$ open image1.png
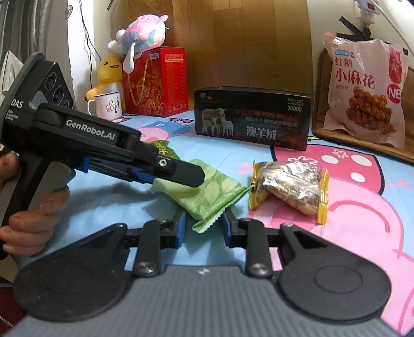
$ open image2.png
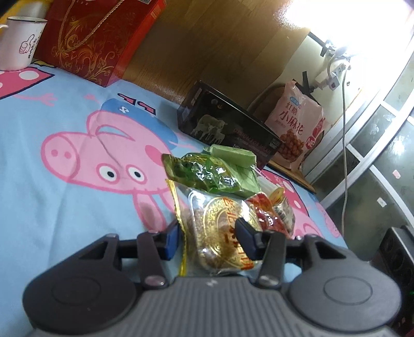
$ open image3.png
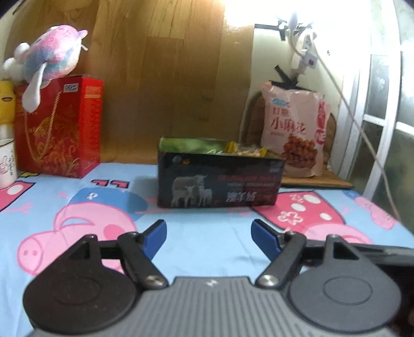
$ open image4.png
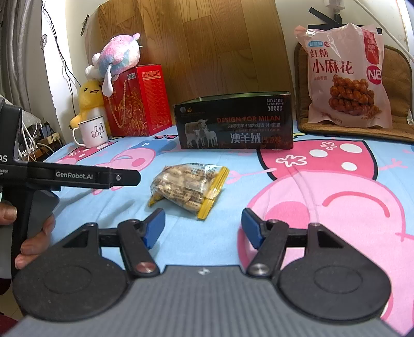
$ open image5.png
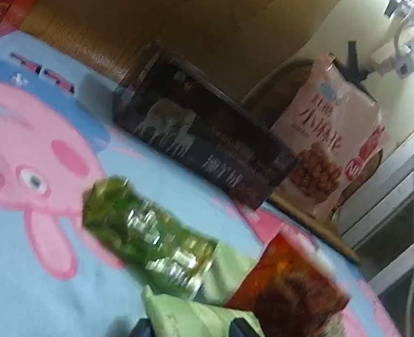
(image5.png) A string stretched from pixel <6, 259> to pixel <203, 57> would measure 46.7 cm.
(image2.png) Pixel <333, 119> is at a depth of 68.1 cm.
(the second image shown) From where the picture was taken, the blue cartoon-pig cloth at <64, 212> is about 10.6 cm away.
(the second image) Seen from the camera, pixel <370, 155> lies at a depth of 54.8 cm.
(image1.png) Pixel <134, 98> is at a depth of 56.5 cm.
